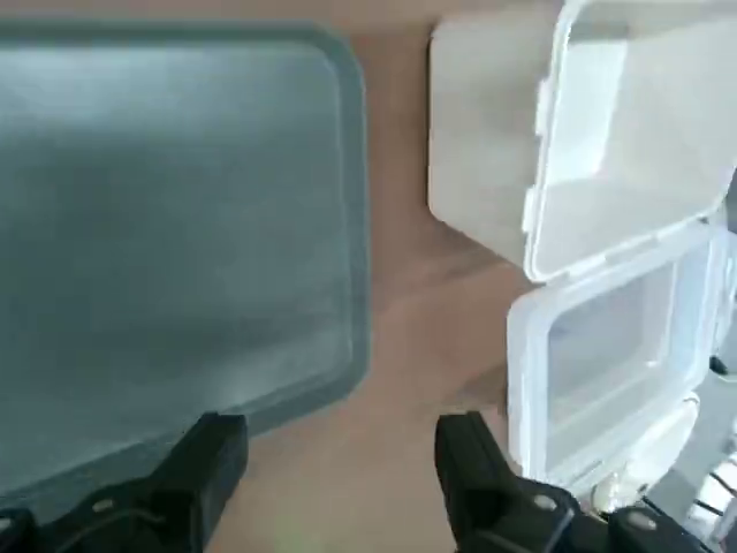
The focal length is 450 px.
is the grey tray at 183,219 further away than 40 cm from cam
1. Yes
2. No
2
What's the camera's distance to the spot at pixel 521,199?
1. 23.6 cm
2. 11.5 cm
1
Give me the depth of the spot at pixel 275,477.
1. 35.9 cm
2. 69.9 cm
1
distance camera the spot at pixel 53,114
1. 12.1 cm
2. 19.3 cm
2
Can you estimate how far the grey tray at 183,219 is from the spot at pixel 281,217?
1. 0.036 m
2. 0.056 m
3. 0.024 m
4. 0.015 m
2
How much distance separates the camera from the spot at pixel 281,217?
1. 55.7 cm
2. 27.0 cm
2
